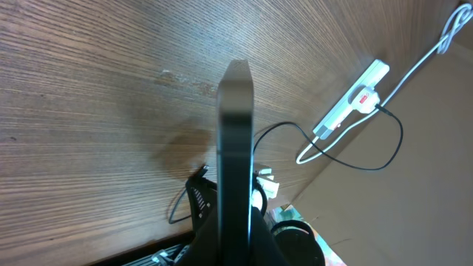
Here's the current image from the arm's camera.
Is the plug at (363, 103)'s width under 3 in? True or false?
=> true
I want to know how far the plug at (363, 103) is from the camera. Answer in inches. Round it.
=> ~19 in
